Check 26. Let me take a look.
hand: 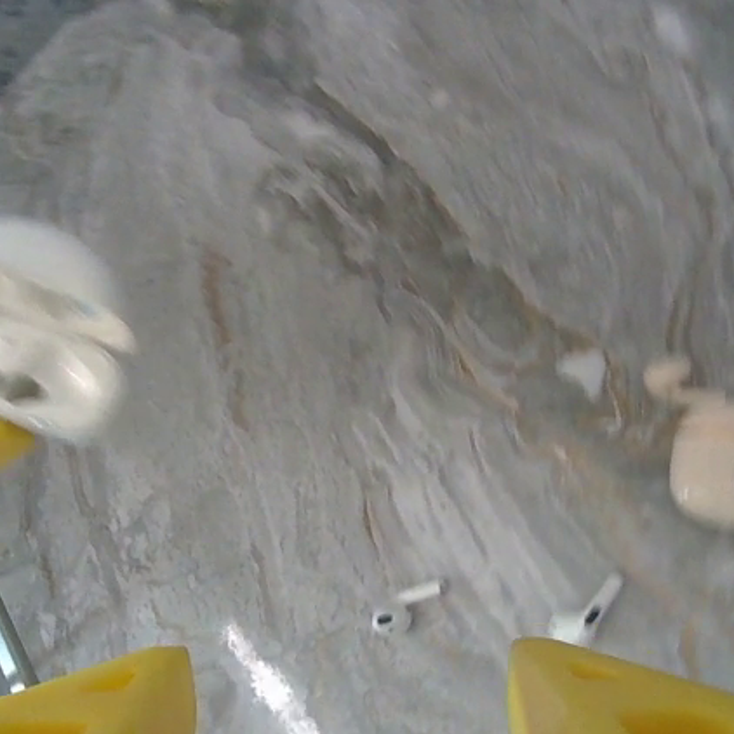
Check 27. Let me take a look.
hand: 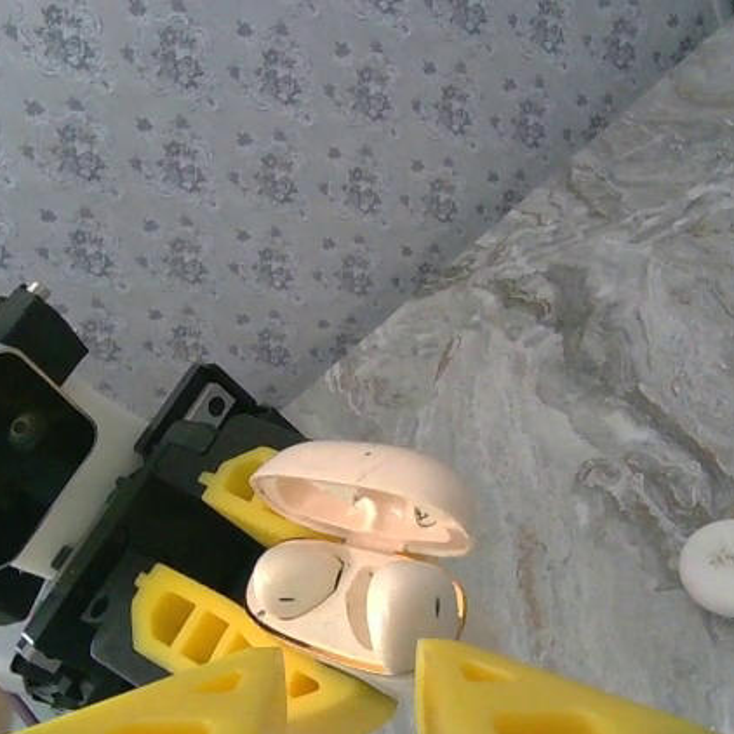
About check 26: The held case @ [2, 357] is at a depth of 14.3 cm.
